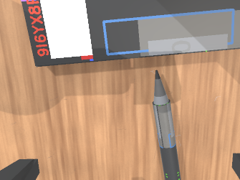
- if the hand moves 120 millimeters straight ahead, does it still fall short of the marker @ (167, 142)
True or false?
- false
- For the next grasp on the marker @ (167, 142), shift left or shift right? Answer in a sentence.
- For the marker @ (167, 142), it's right.
